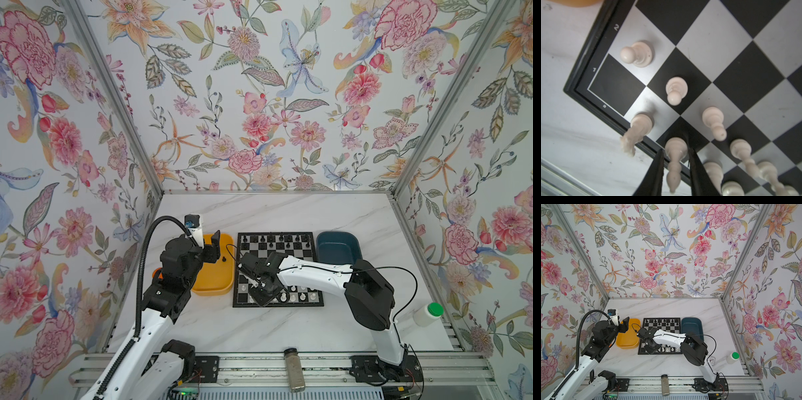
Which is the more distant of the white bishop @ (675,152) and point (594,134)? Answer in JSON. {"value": "point (594,134)"}
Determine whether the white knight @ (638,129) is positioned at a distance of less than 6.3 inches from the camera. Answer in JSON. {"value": true}
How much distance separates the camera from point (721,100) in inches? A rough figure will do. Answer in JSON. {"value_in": 3}
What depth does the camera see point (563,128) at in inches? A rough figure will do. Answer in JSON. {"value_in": 5}
